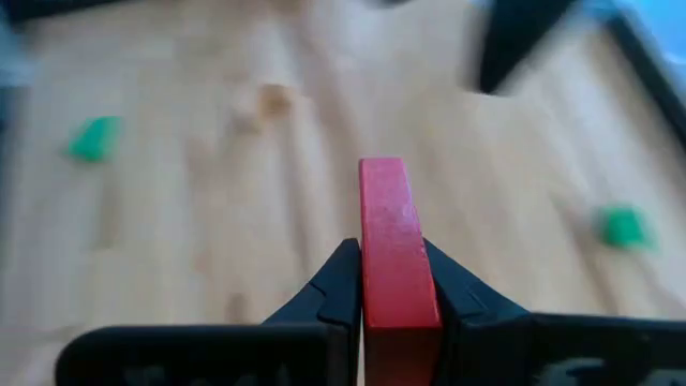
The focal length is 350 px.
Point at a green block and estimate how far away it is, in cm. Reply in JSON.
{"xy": [91, 146], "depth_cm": 39.4}
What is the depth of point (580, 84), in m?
0.393
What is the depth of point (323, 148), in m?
0.385
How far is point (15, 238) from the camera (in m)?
0.372
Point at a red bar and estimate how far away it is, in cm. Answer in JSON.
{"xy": [403, 328], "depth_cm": 6.6}
